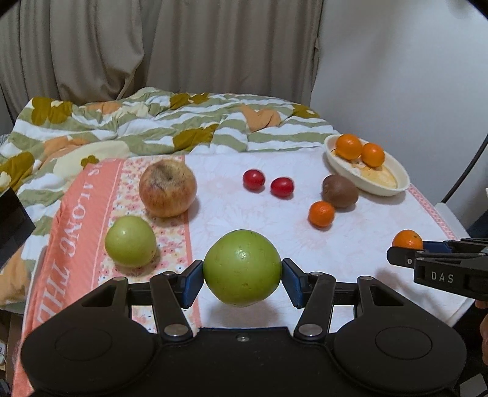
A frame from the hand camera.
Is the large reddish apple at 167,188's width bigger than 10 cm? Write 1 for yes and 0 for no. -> 0
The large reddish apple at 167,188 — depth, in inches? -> It's roughly 9.5 in from the lens.
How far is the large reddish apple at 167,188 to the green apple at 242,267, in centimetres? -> ~15.3 cm
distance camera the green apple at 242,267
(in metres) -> That's 0.127 m.
